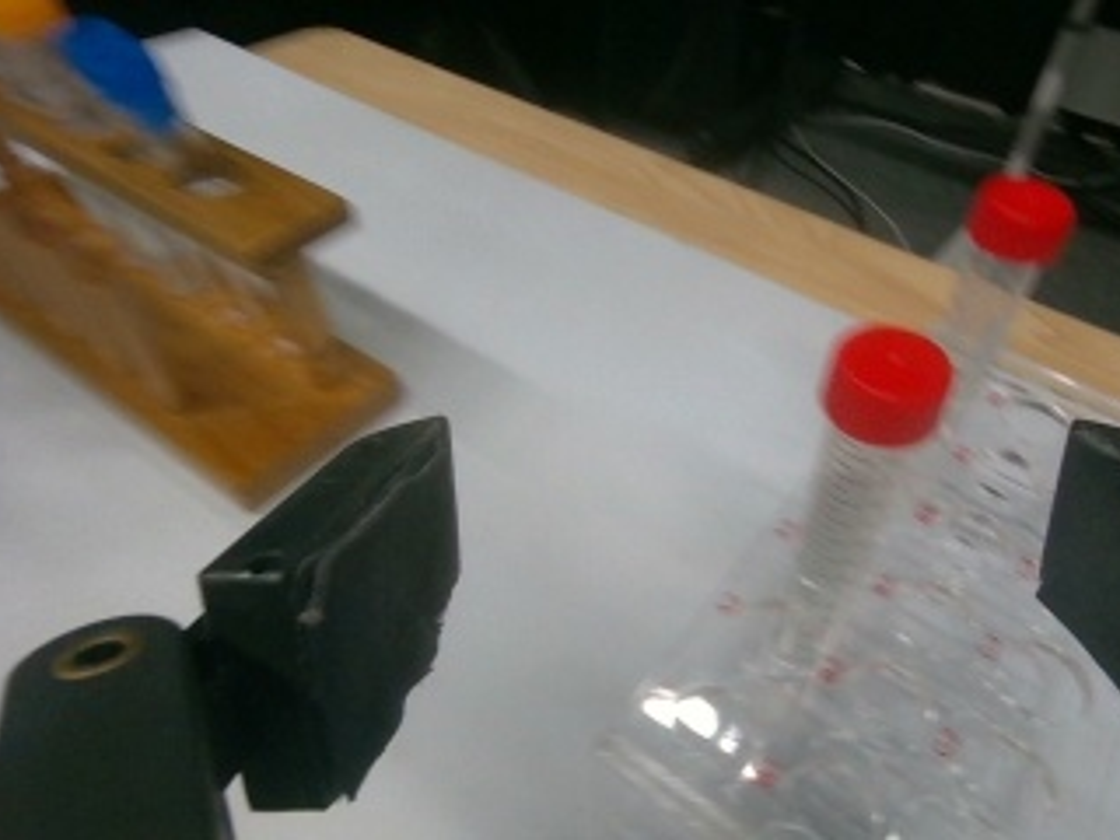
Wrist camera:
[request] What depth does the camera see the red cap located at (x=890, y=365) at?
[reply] Seen from the camera, the red cap located at (x=890, y=365) lies at a depth of 0.126 m.
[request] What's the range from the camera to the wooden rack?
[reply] From the viewpoint of this photo, the wooden rack is 0.312 m away.
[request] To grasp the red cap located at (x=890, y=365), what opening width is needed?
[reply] Side to side, the width of the red cap located at (x=890, y=365) is about 0.019 m.
